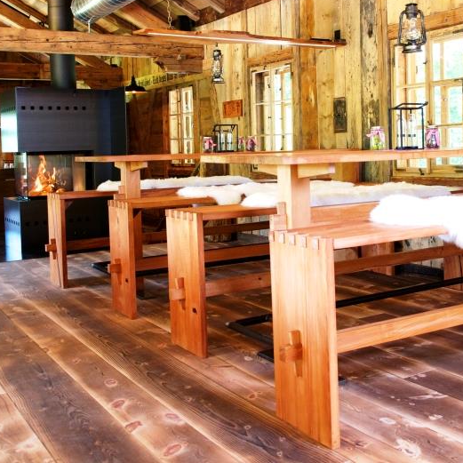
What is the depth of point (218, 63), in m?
5.349
